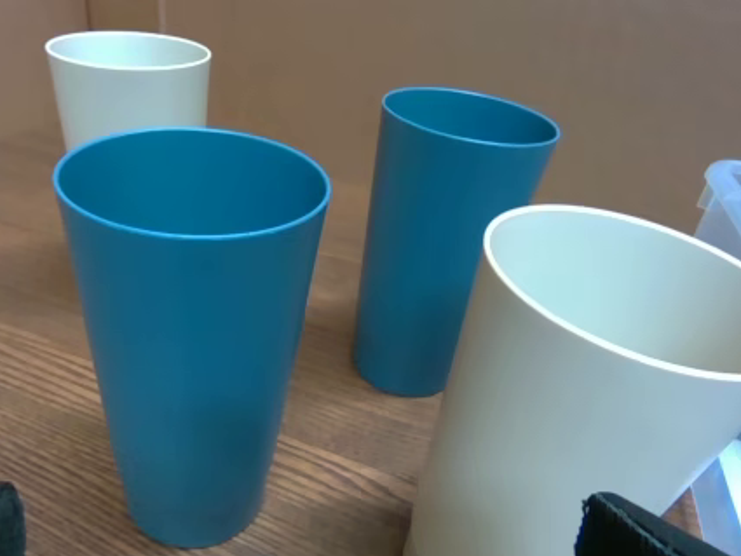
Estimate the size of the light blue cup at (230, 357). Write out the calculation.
Real span ≈ 16.3 cm
Edges: (180, 129), (261, 497)
Span in pixels = √((261 - 180)² + (497 - 129)²) = 377 px
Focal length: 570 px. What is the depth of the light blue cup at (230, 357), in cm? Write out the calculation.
Depth = focal length · real span / span in pixels = 570 · 16.3 / 377 = 24.6 cm
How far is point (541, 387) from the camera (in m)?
0.152
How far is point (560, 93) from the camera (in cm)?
50.6
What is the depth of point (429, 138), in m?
0.262
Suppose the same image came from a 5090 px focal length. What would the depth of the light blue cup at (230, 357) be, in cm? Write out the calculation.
Depth = focal length · real span / span in pixels = 5090 · 16.3 / 377 = 220.1 cm
